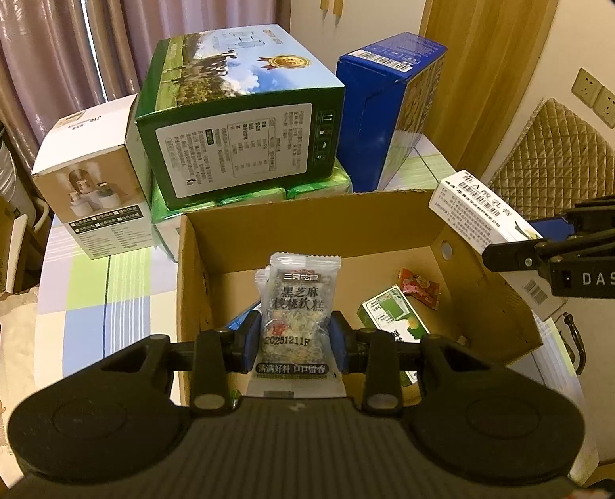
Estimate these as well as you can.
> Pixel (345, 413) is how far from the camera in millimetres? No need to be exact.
58 millimeters
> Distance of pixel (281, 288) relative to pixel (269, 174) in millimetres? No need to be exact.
198 millimeters
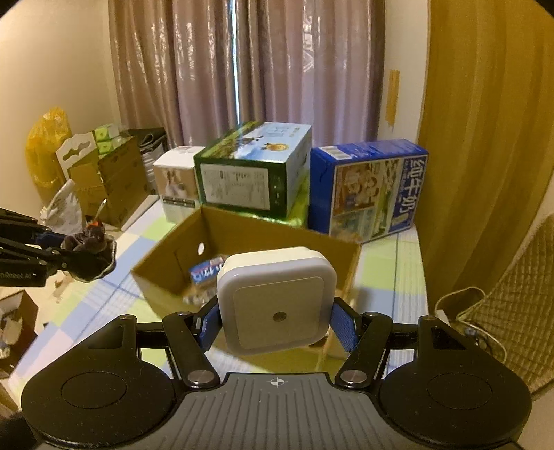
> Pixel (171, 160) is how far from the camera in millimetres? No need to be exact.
612 millimeters
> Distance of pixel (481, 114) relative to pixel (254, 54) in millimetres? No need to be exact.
1194 millimeters
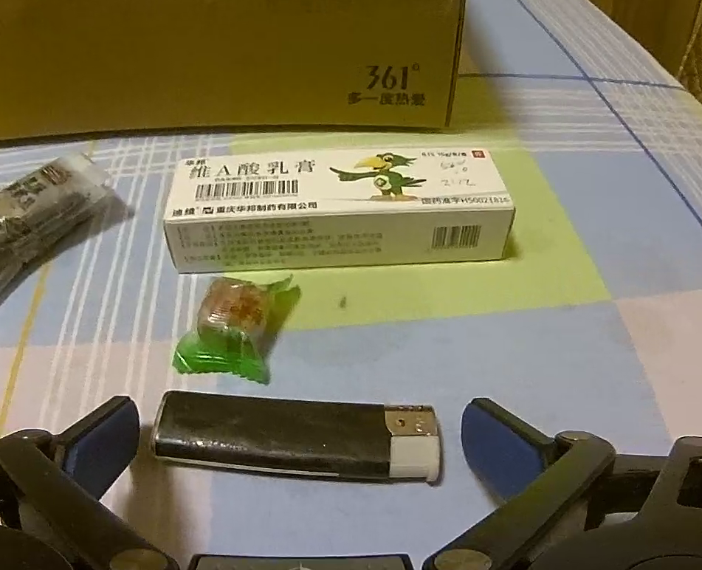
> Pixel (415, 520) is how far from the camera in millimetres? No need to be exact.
145 millimeters
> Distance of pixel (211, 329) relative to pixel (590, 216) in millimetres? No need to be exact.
170 millimeters
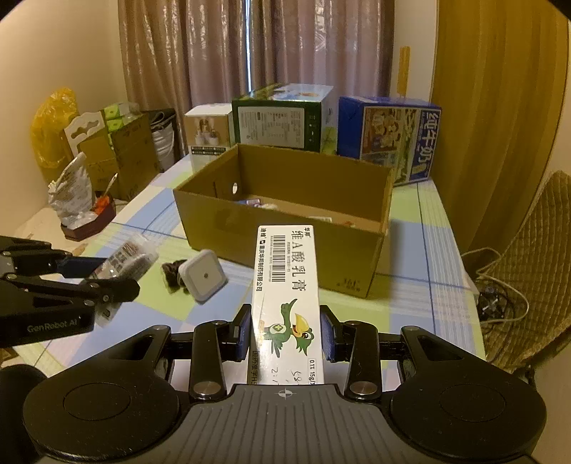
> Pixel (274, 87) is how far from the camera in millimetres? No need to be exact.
637 millimeters
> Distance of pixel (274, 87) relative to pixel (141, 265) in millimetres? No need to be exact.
639 millimeters
